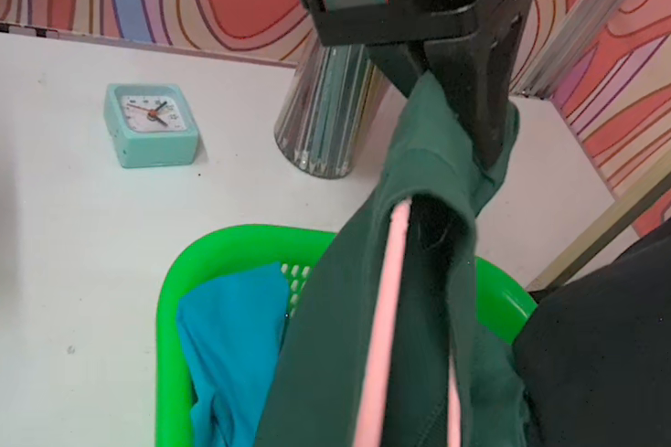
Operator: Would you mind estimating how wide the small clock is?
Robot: 6.7 cm.
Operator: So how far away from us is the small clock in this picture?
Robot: 48.8 cm.
